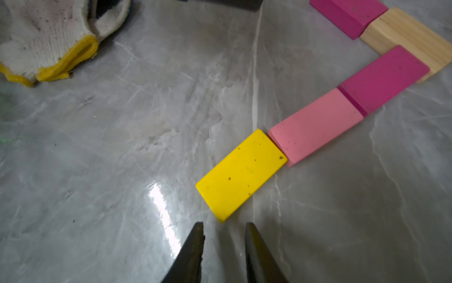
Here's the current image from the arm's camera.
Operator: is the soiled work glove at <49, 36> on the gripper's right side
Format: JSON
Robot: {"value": false}
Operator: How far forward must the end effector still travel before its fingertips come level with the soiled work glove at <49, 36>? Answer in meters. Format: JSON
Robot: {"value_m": 0.132}
